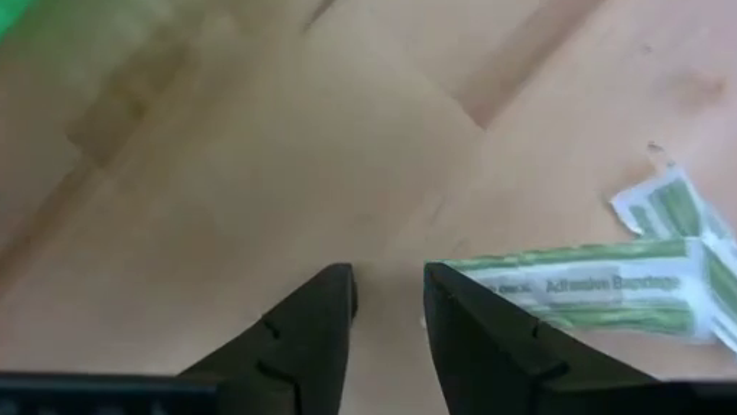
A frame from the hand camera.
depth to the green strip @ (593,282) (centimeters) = 11.2
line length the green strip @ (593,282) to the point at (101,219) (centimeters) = 11.0
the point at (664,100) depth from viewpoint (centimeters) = 11.0
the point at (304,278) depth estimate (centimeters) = 10.2
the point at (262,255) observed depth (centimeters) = 10.0
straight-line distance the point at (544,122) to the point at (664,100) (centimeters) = 2.9
